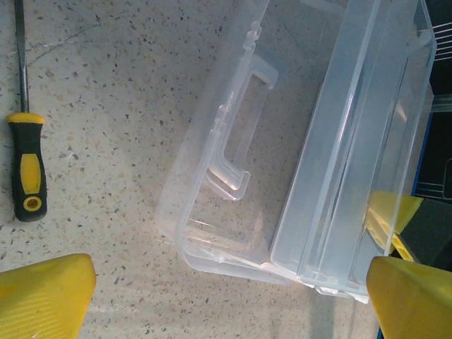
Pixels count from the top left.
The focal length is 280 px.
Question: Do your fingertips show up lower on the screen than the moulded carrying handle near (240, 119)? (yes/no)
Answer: Yes.

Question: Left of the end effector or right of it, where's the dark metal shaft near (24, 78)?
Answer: Easy: left.

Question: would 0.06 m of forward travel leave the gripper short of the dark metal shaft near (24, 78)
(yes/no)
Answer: yes

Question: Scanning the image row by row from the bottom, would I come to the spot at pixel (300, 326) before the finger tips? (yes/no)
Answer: Yes.

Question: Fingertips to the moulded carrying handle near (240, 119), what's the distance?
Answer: The gap is 0.191 m.

